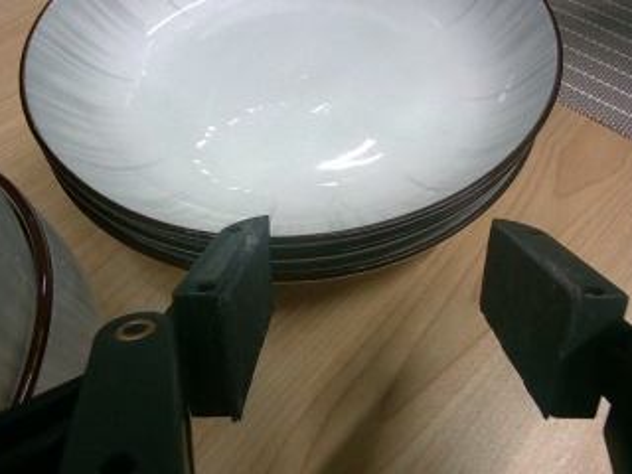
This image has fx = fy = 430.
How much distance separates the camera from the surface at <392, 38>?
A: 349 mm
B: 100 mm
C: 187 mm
C
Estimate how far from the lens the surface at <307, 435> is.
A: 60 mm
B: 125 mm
B
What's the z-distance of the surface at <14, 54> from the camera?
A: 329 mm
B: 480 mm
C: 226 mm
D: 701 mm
C
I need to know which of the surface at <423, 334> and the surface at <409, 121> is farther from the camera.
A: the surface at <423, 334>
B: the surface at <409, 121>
B
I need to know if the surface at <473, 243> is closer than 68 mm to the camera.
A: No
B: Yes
A
